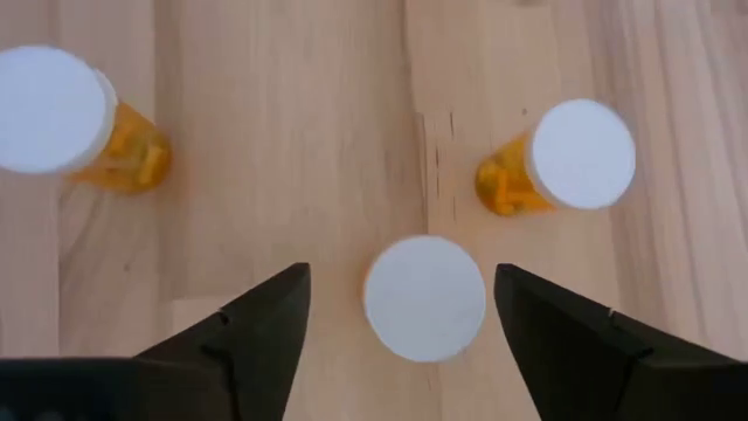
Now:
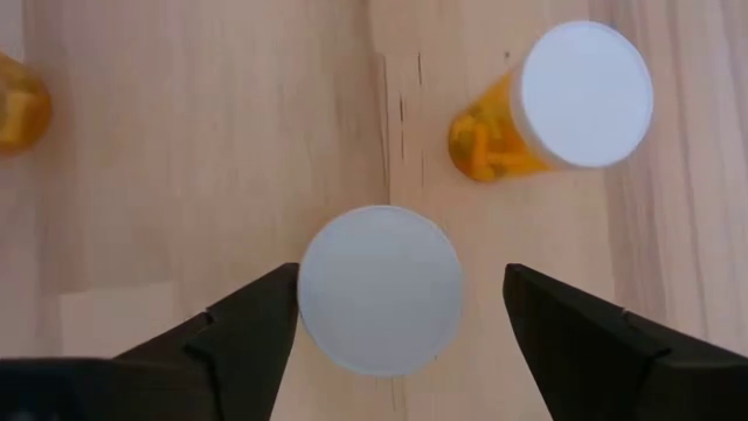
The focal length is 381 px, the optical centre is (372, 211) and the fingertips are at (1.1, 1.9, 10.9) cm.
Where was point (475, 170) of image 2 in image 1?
[497, 206]
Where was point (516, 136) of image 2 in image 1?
[529, 183]
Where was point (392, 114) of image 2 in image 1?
[429, 160]
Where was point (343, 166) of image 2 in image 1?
[389, 202]
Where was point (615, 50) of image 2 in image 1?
[607, 124]
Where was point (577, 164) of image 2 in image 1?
[577, 207]
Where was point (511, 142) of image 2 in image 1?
[526, 186]
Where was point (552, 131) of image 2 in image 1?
[556, 181]
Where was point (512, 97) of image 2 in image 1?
[525, 156]
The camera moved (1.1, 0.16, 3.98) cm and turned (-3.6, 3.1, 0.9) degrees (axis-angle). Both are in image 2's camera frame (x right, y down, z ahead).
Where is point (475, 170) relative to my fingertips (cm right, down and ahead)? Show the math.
Match in image 1: (497, 206)
Lens distortion: small, but the parallax is too slight for a reliable depth
Depth ≈ 16.5 cm
Right of the camera = (x − centre x) × depth ÷ focal length = (475 − 372) × 16.5 ÷ 381 = 4.5 cm
Down from the camera = (y − centre y) × depth ÷ focal length = (170 − 211) × 16.5 ÷ 381 = -1.8 cm
Offset = (right, down, depth) − fingertips = (4.5, -1.8, 16.5) − (1.1, 1.9, 10.9) = (3.4, -3.7, 5.6) cm
Between the fingers? no
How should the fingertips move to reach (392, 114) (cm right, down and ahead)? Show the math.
Match in image 1: (429, 160)
Lens distortion: small
With the camera's turn undone = (429, 160) rotated by (3.6, -3.1, -0.9) degrees = (408, 135)
Parallax in y = 135 − 114 = 21 px
Pixels from centre = 135 − 211 = -76 px
Depth = (focal length × move down − pixels from centre × move ahead) ÷ parallax = (381 × 0.16 − (-76) × 3.98) ÷ 21 = (60.96 − (-302.48)) ÷ 21 = 363.44 ÷ 21 = 17.3 cm
Right of the camera = (x − centre x) × depth ÷ focal length = (392 − 372) × 17.3 ÷ 381 = 0.9 cm
Down from the camera = (y − centre y) × depth ÷ focal length = (114 − 211) × 17.3 ÷ 381 = -4.4 cm
Offset = (right, down, depth) − fingertips = (0.9, -4.4, 17.3) − (1.1, 1.9, 10.9) = (-0.2, -6.3, 6.4) cm
Between the fingers? no
